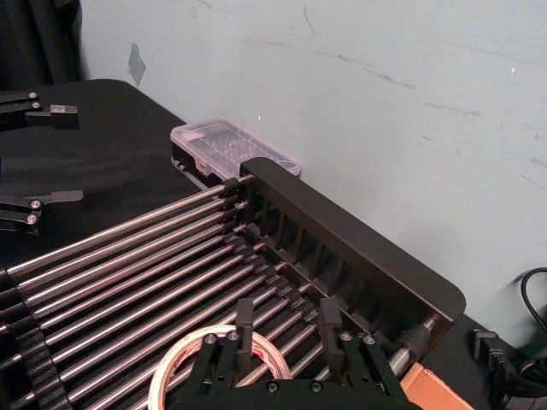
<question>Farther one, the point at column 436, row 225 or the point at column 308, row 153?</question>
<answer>point at column 308, row 153</answer>
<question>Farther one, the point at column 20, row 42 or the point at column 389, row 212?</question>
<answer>point at column 20, row 42</answer>
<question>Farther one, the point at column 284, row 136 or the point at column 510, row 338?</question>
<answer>point at column 284, row 136</answer>
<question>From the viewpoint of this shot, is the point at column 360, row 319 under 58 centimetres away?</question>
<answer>yes</answer>
